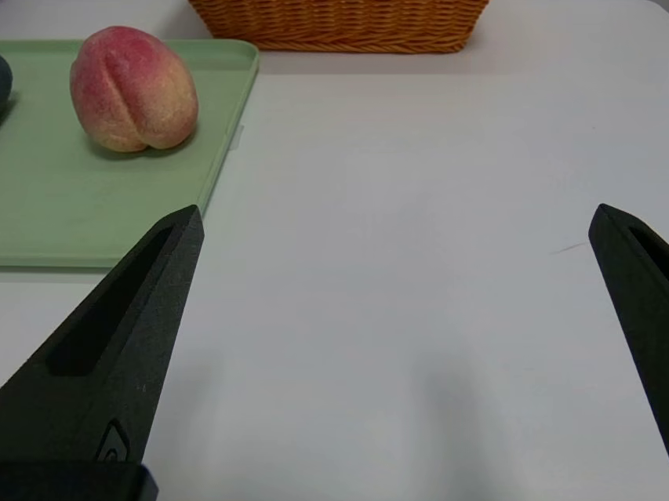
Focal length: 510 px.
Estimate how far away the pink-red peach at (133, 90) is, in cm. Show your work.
True size ≈ 7.2 cm
Opposite edges: (127, 27), (139, 151)
Apparent size = sqrt((139 - 127)^2 + (151 - 27)^2) = 125 px
Depth = focal length * true size / apparent size = 510 * 7.2 / 125 = 29.4 cm
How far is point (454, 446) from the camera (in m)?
0.190
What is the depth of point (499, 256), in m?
0.264
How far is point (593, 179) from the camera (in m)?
0.313
